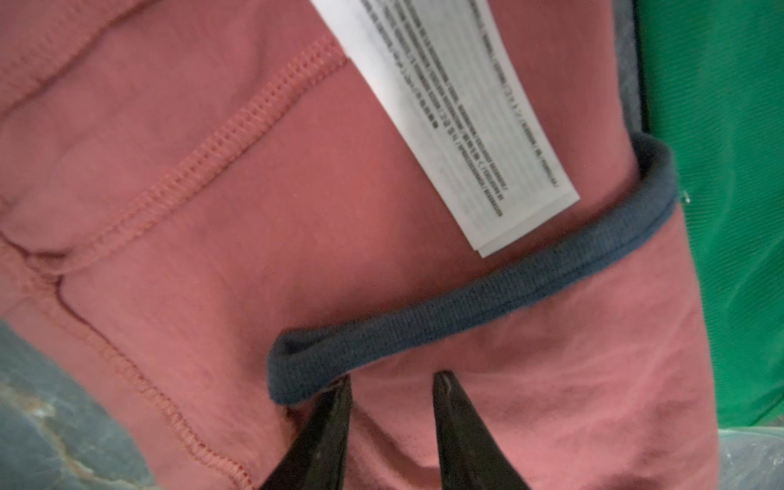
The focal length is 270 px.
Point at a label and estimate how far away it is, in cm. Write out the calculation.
Pixel: (426, 50)
Opposite edges: (398, 130), (508, 58)
Apparent size = sqrt((508 - 398)^2 + (130 - 58)^2) = 131 px
Real size: about 3.3 cm
Depth = focal length * real size / apparent size = 270 * 3.3 / 131 = 6.8 cm
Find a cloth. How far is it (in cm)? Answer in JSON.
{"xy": [224, 210], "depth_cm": 7.6}
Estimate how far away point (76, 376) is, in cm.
8.6
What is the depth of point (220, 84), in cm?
6.9
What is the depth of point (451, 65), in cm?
7.1
